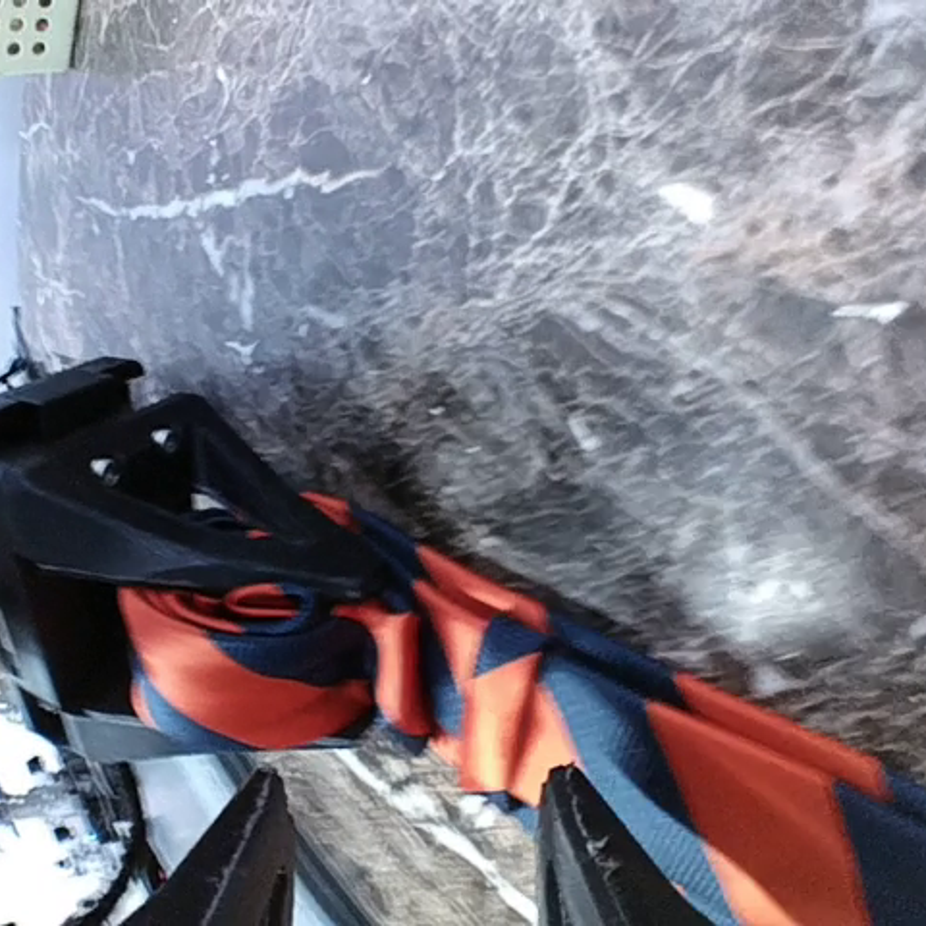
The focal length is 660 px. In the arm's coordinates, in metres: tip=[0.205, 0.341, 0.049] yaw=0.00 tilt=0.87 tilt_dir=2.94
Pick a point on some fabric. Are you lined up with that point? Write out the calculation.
Fabric: pixel (774, 824)
Going straight down, the gripper lands at: (528, 727)
Gap right in the image ≈ 0.046 m
Gap up in the image ≈ 0.002 m
Image right, in the arm's axes = (cos(yaw), sin(yaw)) = (cos(0.00), sin(0.00)) = (1.000, 0.000)
Image up, in the arm's axes = (-sin(yaw), cos(yaw)) = (0.000, 1.000)
Move = gap right × image right + gap up × image up = 0.046 × (1.000, 0.000) + 0.002 × (0.000, 1.000) = (0.046, 0.002) m
New position = tip + move = (0.205, 0.341) + (0.046, 0.002) = (0.251, 0.343) m
Length of the move = √(0.046² + 0.002²) = 0.046 m
Lined up (within 0.02 m)? 0.046 ≥ 0.02, so no
